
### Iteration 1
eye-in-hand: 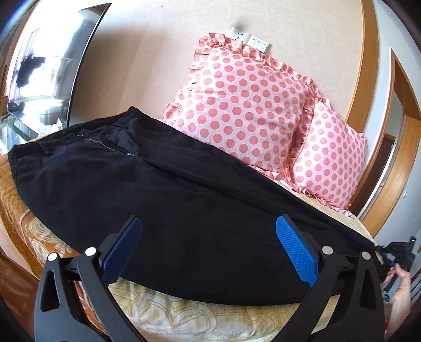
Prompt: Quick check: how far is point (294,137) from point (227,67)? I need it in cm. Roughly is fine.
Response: 38

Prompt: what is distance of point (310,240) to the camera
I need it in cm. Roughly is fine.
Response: 7


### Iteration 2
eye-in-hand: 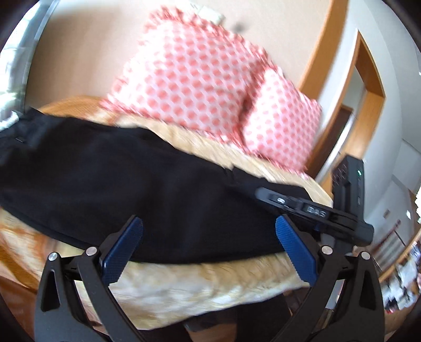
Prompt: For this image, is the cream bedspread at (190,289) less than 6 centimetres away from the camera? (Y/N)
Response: N

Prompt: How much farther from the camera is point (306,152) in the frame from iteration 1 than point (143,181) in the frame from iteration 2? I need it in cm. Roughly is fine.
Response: 34


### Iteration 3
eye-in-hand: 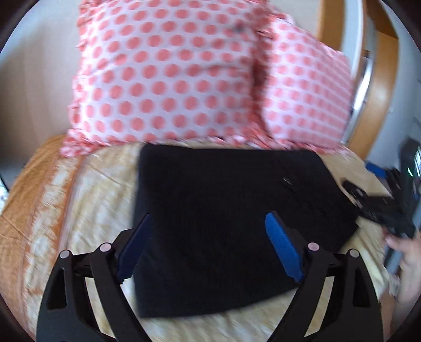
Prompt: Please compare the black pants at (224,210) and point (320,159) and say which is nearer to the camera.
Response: black pants at (224,210)

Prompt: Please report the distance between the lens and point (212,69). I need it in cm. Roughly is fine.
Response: 29

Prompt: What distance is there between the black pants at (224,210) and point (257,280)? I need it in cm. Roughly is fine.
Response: 10

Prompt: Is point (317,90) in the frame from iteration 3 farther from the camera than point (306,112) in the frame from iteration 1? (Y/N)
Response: N

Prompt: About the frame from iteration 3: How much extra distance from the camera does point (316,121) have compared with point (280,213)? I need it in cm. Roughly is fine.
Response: 17

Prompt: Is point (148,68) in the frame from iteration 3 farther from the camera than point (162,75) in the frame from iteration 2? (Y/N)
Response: N

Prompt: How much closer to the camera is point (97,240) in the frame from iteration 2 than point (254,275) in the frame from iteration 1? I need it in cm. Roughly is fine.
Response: 4

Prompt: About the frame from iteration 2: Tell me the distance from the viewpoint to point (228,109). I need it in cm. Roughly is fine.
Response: 54

